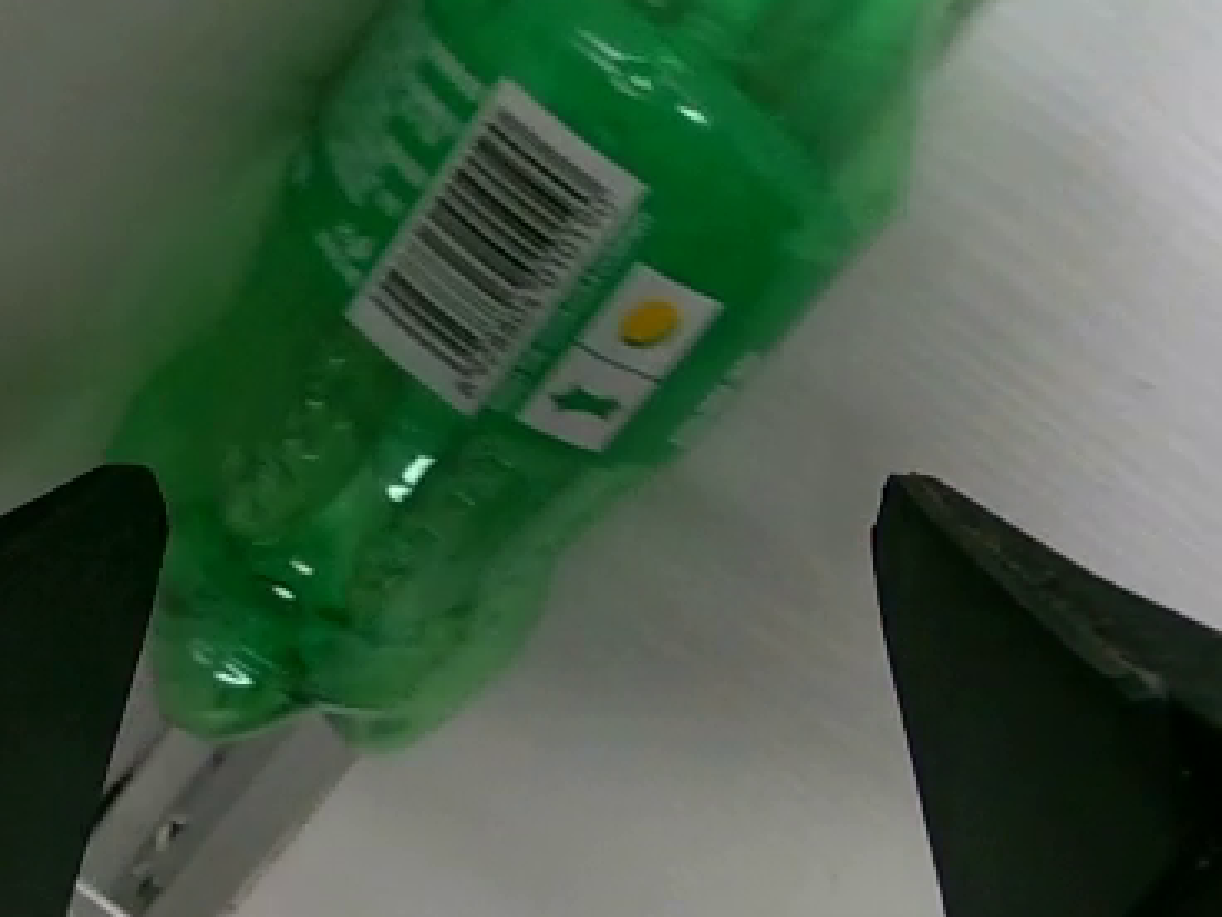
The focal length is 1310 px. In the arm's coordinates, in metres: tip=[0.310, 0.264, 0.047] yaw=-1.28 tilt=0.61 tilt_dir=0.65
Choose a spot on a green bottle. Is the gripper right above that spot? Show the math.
Green bottle: pixel (586, 177)
Spot straight below the gripper: (512, 501)
Error right in the image: about 0.011 m
Error up in the image: about 0.040 m
Image right, in the arm's axes = (cos(yaw), sin(yaw)) = (cos(-1.28), sin(-1.28)) = (0.287, -0.958)
Image up, in the arm's axes = (-sin(yaw), cos(yaw)) = (0.958, 0.287)
Move = error right * image right + error up * image up = 0.011 * (0.287, -0.958) + 0.040 * (0.958, 0.287) = (0.041, 0.001) m
Goal = tip + move = (0.310, 0.264) + (0.041, 0.001) = (0.351, 0.265) m
Distance to move = sqrt(0.041^2 + 0.001^2) = 0.041 m
Lined up (within 0.02 m)? 0.041 >= 0.02, so no
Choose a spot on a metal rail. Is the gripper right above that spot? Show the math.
Metal rail: pixel (171, 875)
Spot straight below the gripper: (512, 501)
Error right in the image: about -0.080 m
Error up in the image: about -0.104 m
Image right, in the arm's axes = (cos(yaw), sin(yaw)) = (cos(-1.28), sin(-1.28)) = (0.287, -0.958)
Image up, in the arm's axes = (-sin(yaw), cos(yaw)) = (0.958, 0.287)
Move = error right * image right + error up * image up = -0.080 * (0.287, -0.958) + (-0.104) * (0.958, 0.287) = (-0.123, 0.047) m
Goal = tip + move = (0.310, 0.264) + (-0.123, 0.047) = (0.187, 0.311) m
Distance to move = sqrt((-0.123)^2 + 0.047^2) = 0.132 m
Lined up (within 0.02 m)? 0.132 >= 0.02, so no
